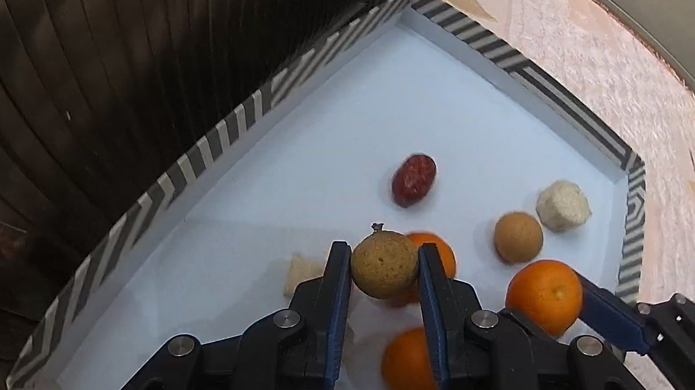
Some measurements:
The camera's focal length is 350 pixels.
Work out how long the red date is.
29mm
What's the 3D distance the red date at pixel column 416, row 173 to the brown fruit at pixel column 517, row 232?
59mm
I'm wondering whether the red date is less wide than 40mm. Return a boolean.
true
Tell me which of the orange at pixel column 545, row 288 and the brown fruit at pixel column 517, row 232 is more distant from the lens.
the brown fruit
